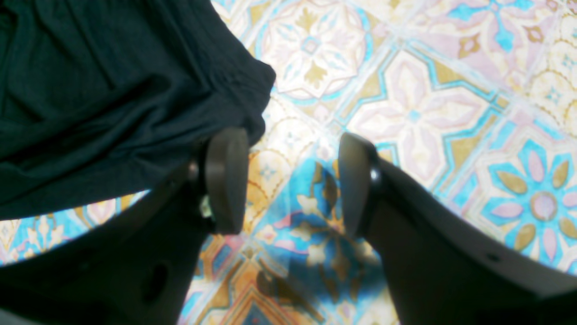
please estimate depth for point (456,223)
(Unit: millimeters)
~62 mm

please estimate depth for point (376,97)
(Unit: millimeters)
~167 mm

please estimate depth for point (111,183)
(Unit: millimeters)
~195 mm

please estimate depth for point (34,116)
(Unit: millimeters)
~221 mm

